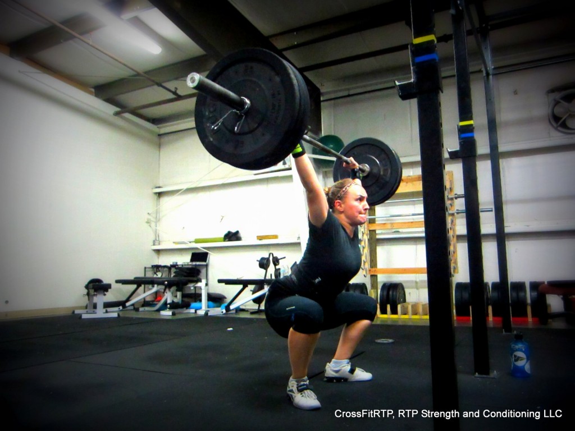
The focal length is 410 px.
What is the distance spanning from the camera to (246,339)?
3295mm

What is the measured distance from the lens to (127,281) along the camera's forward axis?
18.6 ft

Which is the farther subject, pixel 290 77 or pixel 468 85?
pixel 468 85

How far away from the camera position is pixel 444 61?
548 cm

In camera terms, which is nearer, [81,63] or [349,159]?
[349,159]

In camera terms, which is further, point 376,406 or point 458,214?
point 458,214

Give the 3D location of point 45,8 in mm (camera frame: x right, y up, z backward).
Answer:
(-2679, 2288, -4508)

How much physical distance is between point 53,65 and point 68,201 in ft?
6.30

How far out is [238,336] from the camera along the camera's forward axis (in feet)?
11.2

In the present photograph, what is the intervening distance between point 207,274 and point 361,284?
282 centimetres

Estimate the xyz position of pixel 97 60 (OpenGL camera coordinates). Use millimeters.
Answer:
(-2600, 2130, -5594)

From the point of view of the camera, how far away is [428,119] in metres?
1.14

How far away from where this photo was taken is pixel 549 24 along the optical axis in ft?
15.6

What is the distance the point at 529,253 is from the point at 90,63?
6236 mm

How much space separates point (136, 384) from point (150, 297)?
219 inches

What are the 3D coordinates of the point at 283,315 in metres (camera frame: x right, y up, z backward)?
(-0.02, -0.40, -1.65)

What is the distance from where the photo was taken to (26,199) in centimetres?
536

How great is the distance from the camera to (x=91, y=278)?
6215 millimetres

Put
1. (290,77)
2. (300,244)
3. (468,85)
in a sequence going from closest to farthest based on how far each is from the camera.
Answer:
(290,77), (468,85), (300,244)

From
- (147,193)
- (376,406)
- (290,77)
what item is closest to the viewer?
(290,77)

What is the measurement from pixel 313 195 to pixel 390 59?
4671 millimetres

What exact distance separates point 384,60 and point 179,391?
5.08 m

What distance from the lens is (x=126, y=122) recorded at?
276 inches
